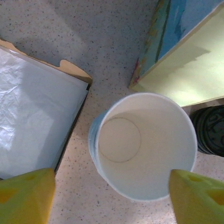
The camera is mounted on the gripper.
Can you tell me whether the surface at <42, 132> or the top cup at <146, 144> is closer to the camera?

the top cup at <146, 144>

Can you tell me whether the surface at <17, 194> or the surface at <75, 120> is closer to the camera?

the surface at <17, 194>

Can you tell me whether the surface at <63, 207> or the surface at <207, 64> is closer to the camera?

the surface at <207, 64>

